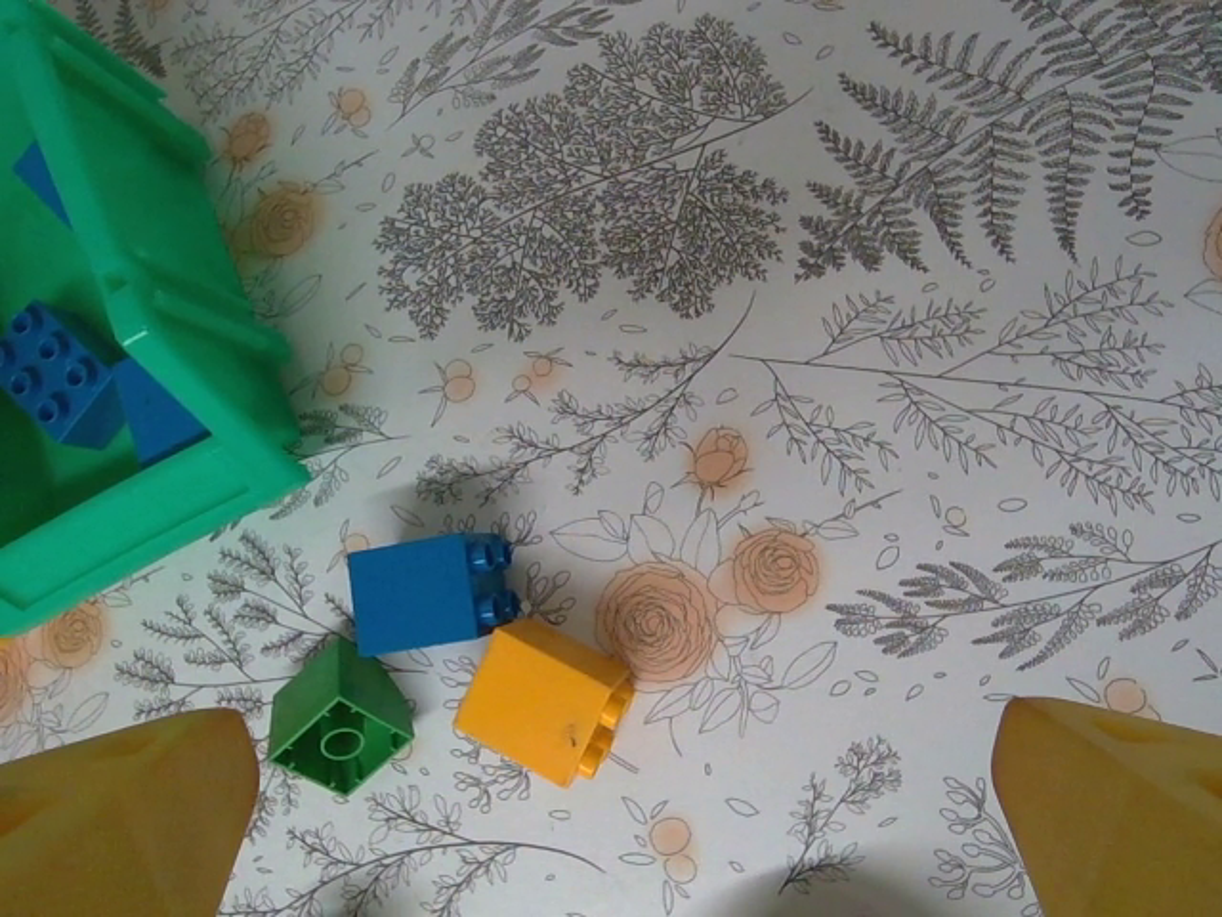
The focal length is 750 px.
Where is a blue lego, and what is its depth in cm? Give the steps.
Location: (430, 593)
Edge pixels: (352, 605), (506, 579)
Apparent size = √((506 − 352)² + (605 − 579)²) = 156 px
Physical size ≈ 4.8 cm
Distance = focal length × physical size / apparent size = 750 × 4.8 / 156 = 23.1 cm
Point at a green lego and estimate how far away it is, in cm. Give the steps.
Location: (340, 717)
Edge pixels: (293, 680), (380, 767)
Apparent size = √((380 − 293)² + (767 − 680)²) = 123 px
Physical size ≈ 4.1 cm
Distance = focal length × physical size / apparent size = 750 × 4.1 / 123 = 25.0 cm
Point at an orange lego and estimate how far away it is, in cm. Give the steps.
Location: (545, 702)
Edge pixels: (477, 667), (614, 736)
Apparent size = √((614 − 477)² + (736 − 667)²) = 153 px
Physical size ≈ 4.7 cm
Distance = focal length × physical size / apparent size = 750 × 4.7 / 153 = 23.0 cm
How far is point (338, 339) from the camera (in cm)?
27.1
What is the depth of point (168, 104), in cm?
29.6
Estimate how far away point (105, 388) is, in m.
0.263
